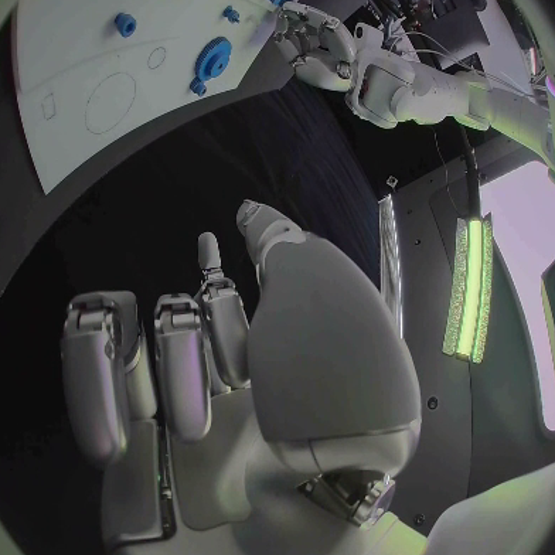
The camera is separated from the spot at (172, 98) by 20.4 centimeters.
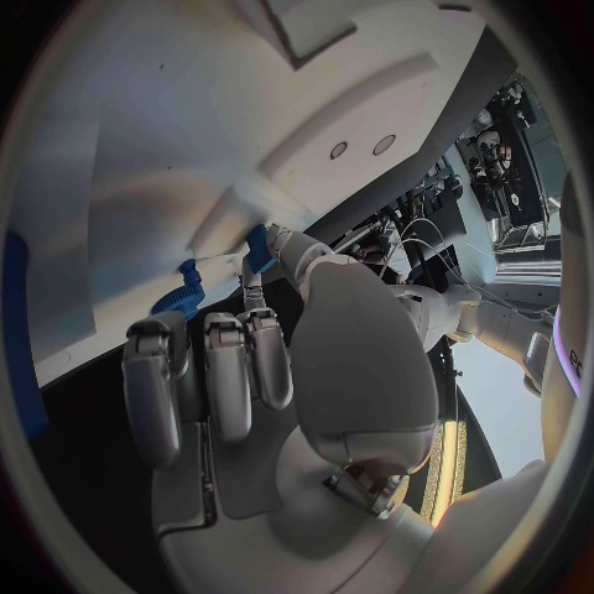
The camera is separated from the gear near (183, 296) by 14.3 centimeters.
